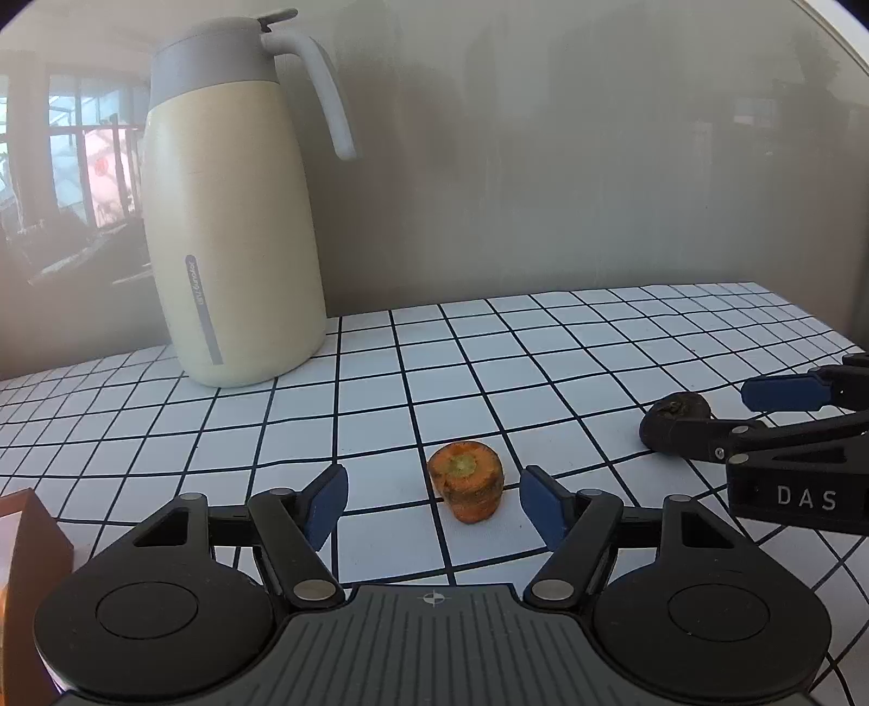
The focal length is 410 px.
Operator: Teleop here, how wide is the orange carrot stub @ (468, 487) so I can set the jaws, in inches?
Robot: About 1.2 in, judging by the image.
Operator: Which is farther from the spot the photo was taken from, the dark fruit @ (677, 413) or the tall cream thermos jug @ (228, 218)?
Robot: Farther: the tall cream thermos jug
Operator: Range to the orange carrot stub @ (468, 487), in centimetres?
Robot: 16.3 cm or so.
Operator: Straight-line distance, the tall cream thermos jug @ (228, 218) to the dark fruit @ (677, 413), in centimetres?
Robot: About 28.6 cm, straight-line.
